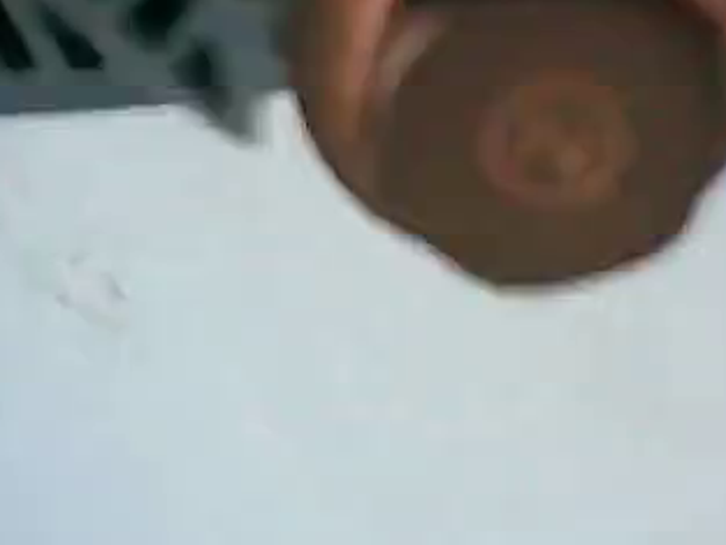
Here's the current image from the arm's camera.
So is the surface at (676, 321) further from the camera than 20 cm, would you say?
Yes
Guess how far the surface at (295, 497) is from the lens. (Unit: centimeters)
24.9
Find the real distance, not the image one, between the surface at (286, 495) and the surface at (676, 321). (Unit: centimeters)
14.9
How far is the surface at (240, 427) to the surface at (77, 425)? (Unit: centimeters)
4.0
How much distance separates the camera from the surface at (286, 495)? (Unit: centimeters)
24.9
